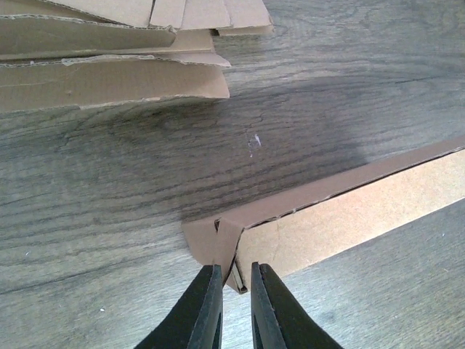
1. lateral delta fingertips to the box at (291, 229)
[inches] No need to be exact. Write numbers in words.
right one inch
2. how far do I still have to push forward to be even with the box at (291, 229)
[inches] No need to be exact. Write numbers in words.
one inch
